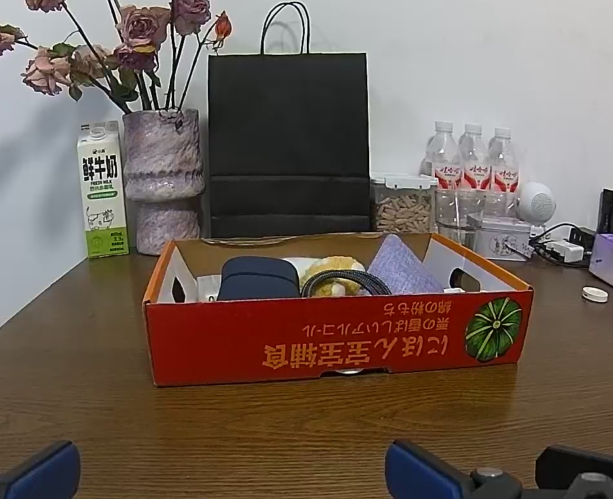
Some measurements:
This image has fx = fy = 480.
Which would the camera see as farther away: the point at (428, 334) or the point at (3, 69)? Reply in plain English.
The point at (3, 69), by depth.
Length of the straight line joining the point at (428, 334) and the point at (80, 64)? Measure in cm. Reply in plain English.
About 68.4 centimeters apart.
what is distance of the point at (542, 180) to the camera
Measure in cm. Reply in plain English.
91.0 centimeters from the camera.
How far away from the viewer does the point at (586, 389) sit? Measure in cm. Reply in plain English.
Roughly 36.5 centimeters.
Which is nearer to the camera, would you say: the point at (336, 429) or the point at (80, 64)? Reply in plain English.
The point at (336, 429) is the nearer one.
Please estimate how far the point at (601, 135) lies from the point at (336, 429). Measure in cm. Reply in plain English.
Just about 94.0 centimeters.
